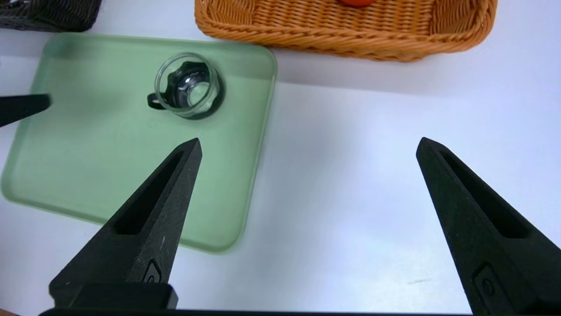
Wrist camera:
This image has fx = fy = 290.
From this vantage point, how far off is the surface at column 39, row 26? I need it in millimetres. The surface at column 39, row 26 sits about 439 mm away.
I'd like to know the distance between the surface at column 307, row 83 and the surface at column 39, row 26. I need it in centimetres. Roughly 42.3 cm.
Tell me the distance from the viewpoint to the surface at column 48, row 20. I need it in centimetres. The camera is 39.7 cm from the surface at column 48, row 20.
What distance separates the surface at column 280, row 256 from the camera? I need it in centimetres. 33.1 cm, roughly.
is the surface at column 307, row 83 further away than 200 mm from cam yes
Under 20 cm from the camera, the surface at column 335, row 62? no
